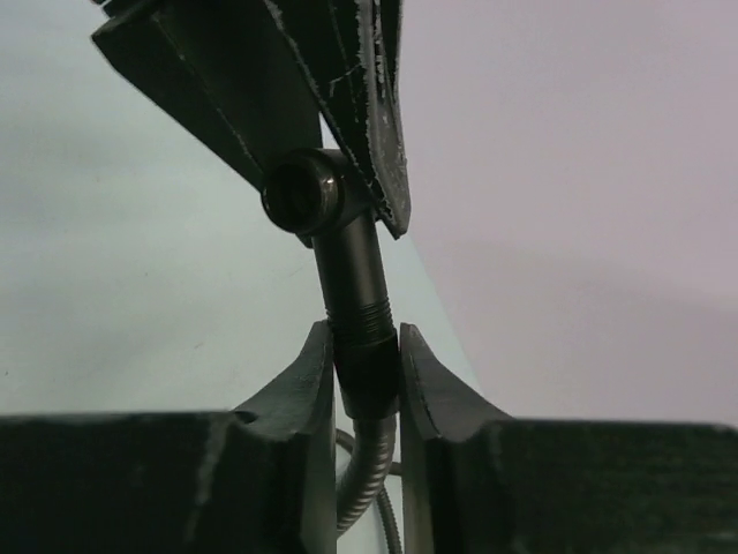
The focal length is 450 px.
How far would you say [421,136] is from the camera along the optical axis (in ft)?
2.28

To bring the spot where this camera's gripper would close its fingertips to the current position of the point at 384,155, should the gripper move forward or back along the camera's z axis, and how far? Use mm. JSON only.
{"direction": "back", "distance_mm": 33}

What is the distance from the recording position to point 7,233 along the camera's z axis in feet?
0.94

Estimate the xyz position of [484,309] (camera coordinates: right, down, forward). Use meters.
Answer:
(0.176, 0.047, 0.720)

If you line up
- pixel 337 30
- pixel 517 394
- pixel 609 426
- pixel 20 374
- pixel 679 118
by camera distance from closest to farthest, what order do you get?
pixel 609 426 → pixel 337 30 → pixel 20 374 → pixel 679 118 → pixel 517 394

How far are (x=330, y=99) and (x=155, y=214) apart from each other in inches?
12.83

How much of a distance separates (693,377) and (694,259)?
165mm

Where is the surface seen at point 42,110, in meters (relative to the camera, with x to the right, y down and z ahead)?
(-0.250, -0.128, 0.335)

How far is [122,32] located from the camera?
0.339 ft

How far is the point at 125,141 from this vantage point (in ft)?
1.25

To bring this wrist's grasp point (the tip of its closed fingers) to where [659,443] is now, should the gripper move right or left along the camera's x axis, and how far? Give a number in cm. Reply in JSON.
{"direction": "right", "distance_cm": 2.2}

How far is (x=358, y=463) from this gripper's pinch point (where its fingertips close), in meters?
0.04

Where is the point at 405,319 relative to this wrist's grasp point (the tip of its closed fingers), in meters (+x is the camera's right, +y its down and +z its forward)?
(0.044, 0.037, 0.480)

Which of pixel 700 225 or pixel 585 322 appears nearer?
pixel 700 225

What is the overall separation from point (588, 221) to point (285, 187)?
1.963 ft

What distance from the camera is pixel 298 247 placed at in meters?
0.51

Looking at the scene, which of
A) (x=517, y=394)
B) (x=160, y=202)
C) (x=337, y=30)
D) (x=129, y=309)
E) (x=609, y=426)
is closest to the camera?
(x=609, y=426)

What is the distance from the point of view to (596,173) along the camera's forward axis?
59.9cm

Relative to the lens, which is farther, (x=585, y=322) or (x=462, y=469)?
(x=585, y=322)

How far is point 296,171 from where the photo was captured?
0.364ft

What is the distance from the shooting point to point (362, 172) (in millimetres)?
114

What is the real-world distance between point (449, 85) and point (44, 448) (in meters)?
0.70

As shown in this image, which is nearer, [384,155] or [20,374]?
[384,155]

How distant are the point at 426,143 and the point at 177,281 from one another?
17.95 inches

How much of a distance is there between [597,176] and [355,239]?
1.903ft

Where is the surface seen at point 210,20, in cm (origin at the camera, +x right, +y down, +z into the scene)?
(-3.9, -6.2, 10.7)

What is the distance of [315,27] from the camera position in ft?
0.31
